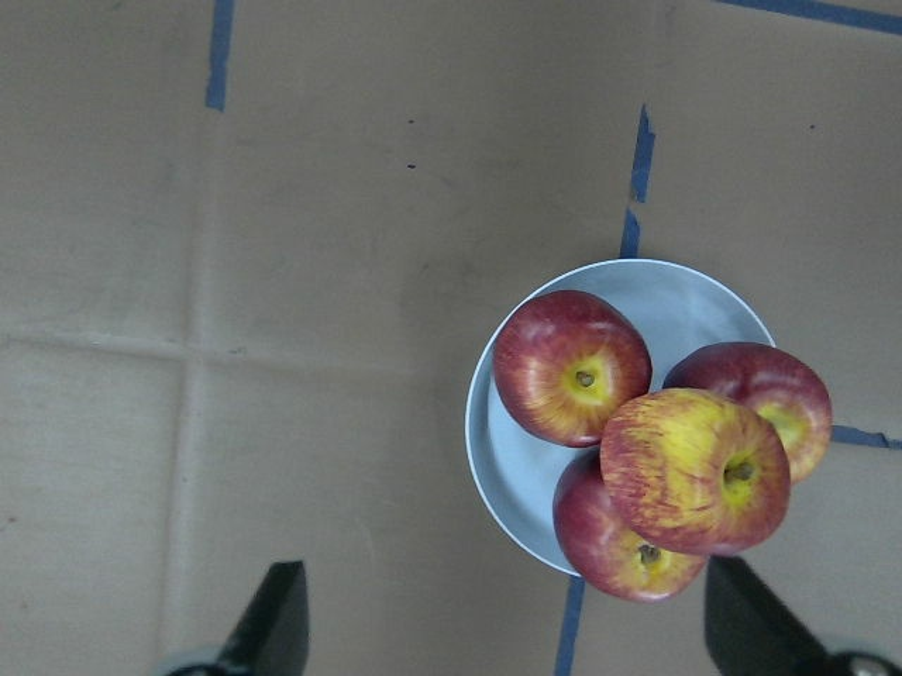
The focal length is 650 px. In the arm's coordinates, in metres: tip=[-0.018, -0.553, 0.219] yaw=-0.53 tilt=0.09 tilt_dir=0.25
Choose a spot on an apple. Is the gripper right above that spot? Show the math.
Apple: at (571, 358)
Where the gripper would land: (454, 425)
Offset right in the image ≈ 0.052 m
Offset up in the image ≈ 0.042 m
Image right, in the arm's axes = (cos(yaw), sin(yaw)) = (cos(-0.53), sin(-0.53)) = (0.863, -0.506)
Image up, in the arm's axes = (-sin(yaw), cos(yaw)) = (0.506, 0.863)
Move = offset right × image right + offset up × image up = 0.052 × (0.863, -0.506) + 0.042 × (0.506, 0.863) = (0.066, 0.010) m
New position = tip + move = (-0.018, -0.553) + (0.066, 0.010) = (0.048, -0.543) m
Length of the move = √(0.066² + 0.010²) = 0.067 m
Lined up (within 0.02 m)? 0.067 ≥ 0.02, so no
